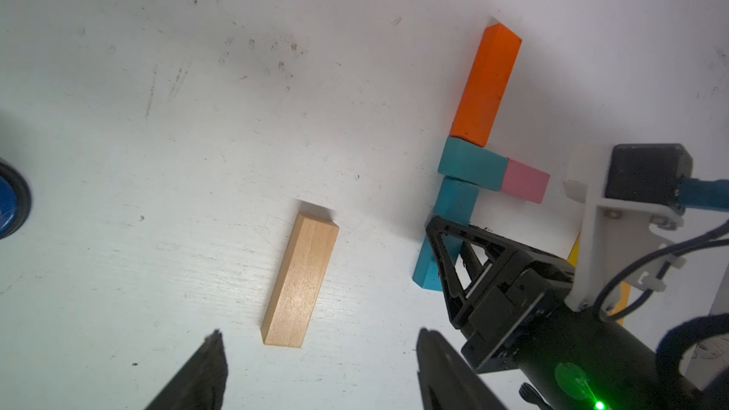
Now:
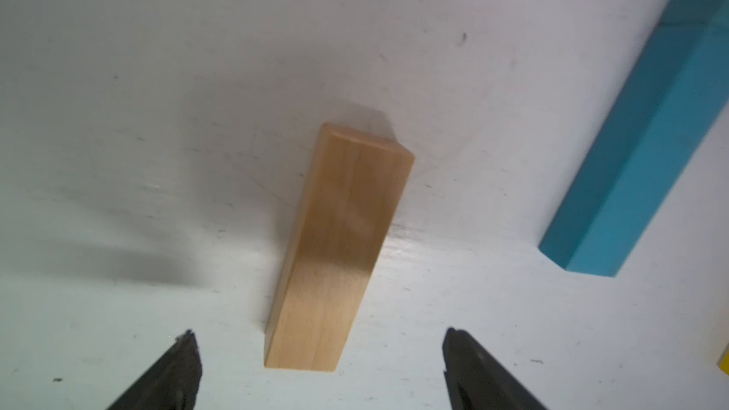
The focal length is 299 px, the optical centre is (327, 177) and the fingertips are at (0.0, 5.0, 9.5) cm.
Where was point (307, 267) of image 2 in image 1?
[288, 285]
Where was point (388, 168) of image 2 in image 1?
[328, 233]
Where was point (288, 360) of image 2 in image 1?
[276, 340]
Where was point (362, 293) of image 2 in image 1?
[315, 302]
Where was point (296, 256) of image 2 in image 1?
[283, 279]
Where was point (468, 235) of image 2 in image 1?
[368, 268]
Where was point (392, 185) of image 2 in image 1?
[330, 241]
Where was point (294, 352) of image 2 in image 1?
[280, 336]
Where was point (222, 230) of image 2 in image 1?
[246, 266]
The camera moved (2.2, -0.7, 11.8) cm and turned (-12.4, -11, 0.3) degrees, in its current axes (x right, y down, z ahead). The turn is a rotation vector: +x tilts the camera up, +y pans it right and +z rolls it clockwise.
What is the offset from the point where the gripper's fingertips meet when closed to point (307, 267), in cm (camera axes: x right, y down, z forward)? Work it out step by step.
Match in image 1: (288, 285)
Lens distortion: small, but non-square pixels can throw off triangulation
Estimated depth ≈ 10.3 cm
Right of the camera ≈ -0.7 cm
Down from the camera ≈ 2.9 cm
Offset = (right, down, depth) − fingertips = (-0.7, 2.9, 10.3) − (0.0, 5.0, 9.5) = (-0.7, -2.1, 0.8) cm
If I closed now, would that point be between the fingertips? no
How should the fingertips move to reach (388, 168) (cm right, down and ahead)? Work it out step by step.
Match in image 1: (328, 233)
Lens distortion: small
Corrected for the turn = (328, 233) rotated by (12.4, 11, -0.3) degrees = (386, 168)
Parallax in x = 386 − 388 = -2 px, too small to triangulate
Estimated depth ≈ 9.2 cm
Right of the camera = (x − centre x) × depth ÷ focal length = (388 − 327) × 9.2 ÷ 299 = 1.9 cm
Down from the camera = (y − centre y) × depth ÷ focal length = (168 − 177) × 9.2 ÷ 299 = -0.3 cm
Offset = (right, down, depth) − fingertips = (1.9, -0.3, 9.2) − (0.0, 5.0, 9.5) = (1.9, -5.3, -0.3) cm
If I closed now, would that point be between the fingertips? no
